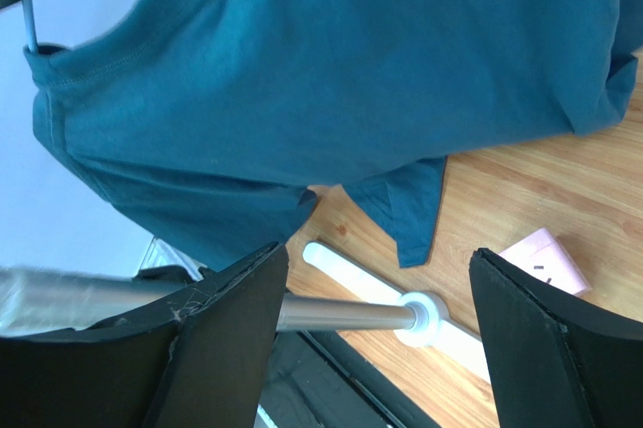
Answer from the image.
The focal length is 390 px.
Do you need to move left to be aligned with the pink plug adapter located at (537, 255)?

Nope

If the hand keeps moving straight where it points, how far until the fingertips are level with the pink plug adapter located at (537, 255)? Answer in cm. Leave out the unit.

9.4

